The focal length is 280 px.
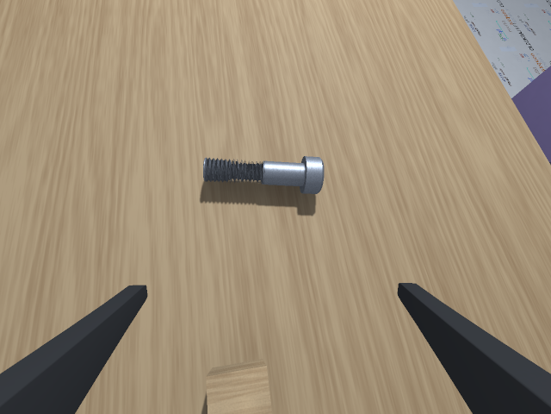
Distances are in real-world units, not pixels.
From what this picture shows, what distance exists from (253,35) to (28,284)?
311 mm

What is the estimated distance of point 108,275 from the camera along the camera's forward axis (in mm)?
203

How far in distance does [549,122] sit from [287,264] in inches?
55.54

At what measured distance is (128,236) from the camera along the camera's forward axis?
0.706 ft

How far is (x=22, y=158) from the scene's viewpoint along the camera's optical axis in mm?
230

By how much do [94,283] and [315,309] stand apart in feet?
0.529

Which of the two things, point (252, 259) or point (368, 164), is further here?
point (368, 164)

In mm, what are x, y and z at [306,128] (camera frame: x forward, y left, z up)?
(274, -31, 77)

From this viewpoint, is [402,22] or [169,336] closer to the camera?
[169,336]

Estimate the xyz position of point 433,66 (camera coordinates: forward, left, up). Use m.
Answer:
(0.328, -0.185, 0.164)

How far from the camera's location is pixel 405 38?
0.342 meters

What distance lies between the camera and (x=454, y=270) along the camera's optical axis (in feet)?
0.766

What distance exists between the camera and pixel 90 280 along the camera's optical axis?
200 mm

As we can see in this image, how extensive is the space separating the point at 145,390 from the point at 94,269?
0.090 metres

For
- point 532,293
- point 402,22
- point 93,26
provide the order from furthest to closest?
point 402,22, point 93,26, point 532,293

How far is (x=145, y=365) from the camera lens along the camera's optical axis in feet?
0.605

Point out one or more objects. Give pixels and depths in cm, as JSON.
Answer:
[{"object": "cube", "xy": [238, 389], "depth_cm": 15.6}, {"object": "bolt", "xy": [269, 172], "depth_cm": 22.2}]

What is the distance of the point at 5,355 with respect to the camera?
0.178 metres
